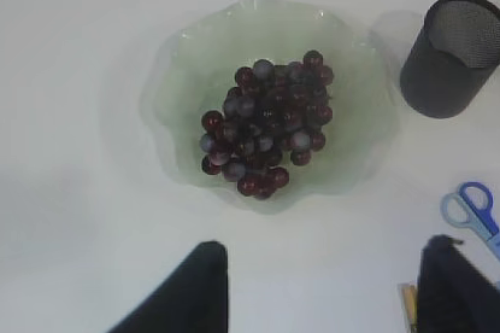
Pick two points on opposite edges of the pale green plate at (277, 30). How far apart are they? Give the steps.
True size ≈ 21.4 cm
Opposite edges: (167, 130), (385, 74)
Size in pixels = √((385 - 167)² + (130 - 74)²) = 225 px
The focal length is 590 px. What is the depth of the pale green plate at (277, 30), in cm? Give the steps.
Depth = focal length · true size / size in pixels = 590 · 21.4 / 225 = 56.1 cm
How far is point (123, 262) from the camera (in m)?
0.526
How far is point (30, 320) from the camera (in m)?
0.499
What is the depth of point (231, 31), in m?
0.591
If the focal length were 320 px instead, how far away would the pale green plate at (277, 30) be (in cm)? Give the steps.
Depth = focal length · true size / size in pixels = 320 · 21.4 / 225 = 30.4 cm
